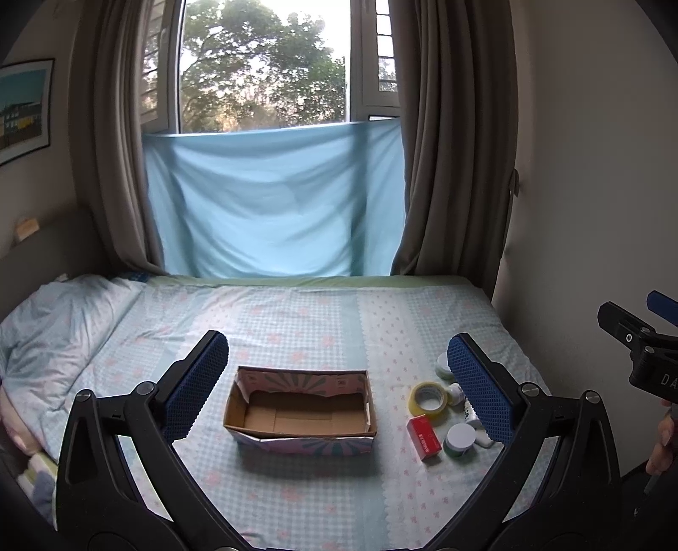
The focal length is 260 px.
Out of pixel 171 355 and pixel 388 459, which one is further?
pixel 171 355

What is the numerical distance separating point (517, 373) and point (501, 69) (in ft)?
3.605

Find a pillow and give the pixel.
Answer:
(55,322)

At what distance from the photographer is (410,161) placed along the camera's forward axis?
926 mm

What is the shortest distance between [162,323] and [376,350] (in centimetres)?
78.4

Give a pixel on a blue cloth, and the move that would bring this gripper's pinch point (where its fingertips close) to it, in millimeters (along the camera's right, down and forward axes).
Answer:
(271, 203), offset (-314, -291, 1020)

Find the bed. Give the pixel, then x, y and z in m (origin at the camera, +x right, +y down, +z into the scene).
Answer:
(297, 314), at (-0.148, 0.190, 0.883)

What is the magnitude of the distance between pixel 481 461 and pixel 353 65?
4.602 ft

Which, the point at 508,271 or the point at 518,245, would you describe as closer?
the point at 518,245

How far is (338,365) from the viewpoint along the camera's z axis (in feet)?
2.262

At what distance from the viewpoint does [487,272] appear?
1045 millimetres

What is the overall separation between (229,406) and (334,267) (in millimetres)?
930

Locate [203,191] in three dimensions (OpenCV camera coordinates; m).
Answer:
(-0.662, -0.331, 1.114)

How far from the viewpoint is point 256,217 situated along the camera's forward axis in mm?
1180

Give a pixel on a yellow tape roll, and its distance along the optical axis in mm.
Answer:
(428, 399), 578 mm

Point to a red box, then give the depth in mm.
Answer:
[423,436], 456 mm

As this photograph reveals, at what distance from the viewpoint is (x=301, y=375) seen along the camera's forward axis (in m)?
0.567

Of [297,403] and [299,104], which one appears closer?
[297,403]

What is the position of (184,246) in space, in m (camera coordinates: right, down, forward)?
(-0.857, -0.070, 1.261)

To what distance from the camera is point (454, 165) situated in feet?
2.882

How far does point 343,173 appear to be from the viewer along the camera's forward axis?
1.099m

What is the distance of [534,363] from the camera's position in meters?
0.737
